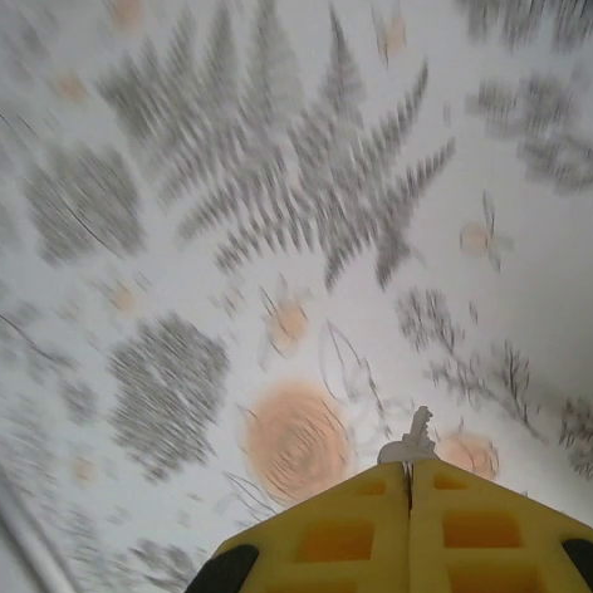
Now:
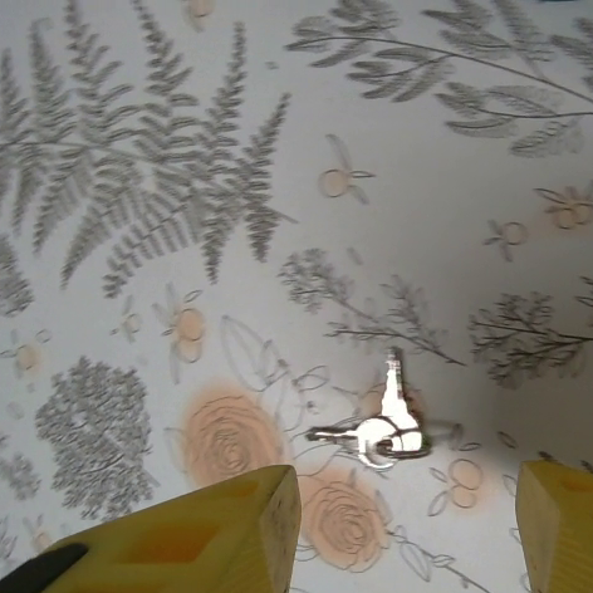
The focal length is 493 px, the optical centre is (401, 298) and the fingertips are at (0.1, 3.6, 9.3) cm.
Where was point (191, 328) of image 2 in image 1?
[292, 323]
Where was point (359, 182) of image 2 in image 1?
[497, 247]
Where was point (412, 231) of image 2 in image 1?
[535, 308]
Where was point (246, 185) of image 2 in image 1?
[388, 211]
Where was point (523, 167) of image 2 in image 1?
out of view
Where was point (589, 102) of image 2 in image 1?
out of view
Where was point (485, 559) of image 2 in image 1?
out of view
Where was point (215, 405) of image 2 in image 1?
[293, 400]
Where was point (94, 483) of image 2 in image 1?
[151, 432]
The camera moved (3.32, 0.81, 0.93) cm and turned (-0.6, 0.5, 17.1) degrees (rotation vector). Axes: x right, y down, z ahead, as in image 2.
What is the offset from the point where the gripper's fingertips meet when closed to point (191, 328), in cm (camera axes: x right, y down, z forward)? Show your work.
Match in image 1: (292, 323)
Lens distortion: small
Without the rotation = (292, 323) rotated by (0.6, -0.5, -17.1) degrees = (299, 350)
Disparity in x = 299 - 191 = 108 px
Pixels from centre = 299 - 401 = -102 px
Depth = (focal length * move right - pixels from centre * move ahead) / disparity = (493 * 3.32 - (-102) * 0.93) / 108 = (1636.76 - (-94.86)) / 108 = 1731.62 / 108 = 16.0 cm
Right of the camera = (x - centre x) * depth / focal length = (191 - 401) * 16.0 / 493 = -6.8 cm
Down from the camera = (y - centre y) * depth / focal length = (328 - 298) * 16.0 / 493 = 1.0 cm
Offset = (right, down, depth) - fingertips = (-6.8, 1.0, 16.0) - (0.1, 3.6, 9.3) = (-6.9, -2.6, 6.7) cm
Would the fingertips close on that exact spot? no
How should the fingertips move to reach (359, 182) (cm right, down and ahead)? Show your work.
Match in image 1: (497, 247)
Lens distortion: small
Without the rotation = (497, 247) rotated by (0.6, -0.5, -17.1) degrees = (473, 217)
Disparity in x = 473 - 359 = 114 px
Pixels from centre = 473 - 401 = 72 px
Depth = (focal length * move right - pixels from centre * move ahead) / disparity = (493 * 3.32 - 72 * 0.93) / 114 = (1636.76 - 66.96) / 114 = 1569.8 / 114 = 13.8 cm
Right of the camera = (x - centre x) * depth / focal length = (359 - 401) * 13.8 / 493 = -1.2 cm
Down from the camera = (y - centre y) * depth / focal length = (182 - 298) * 13.8 / 493 = -3.2 cm
Offset = (right, down, depth) - fingertips = (-1.2, -3.2, 13.8) - (0.1, 3.6, 9.3) = (-1.3, -6.8, 4.5) cm
Would the fingertips close on that exact spot? no
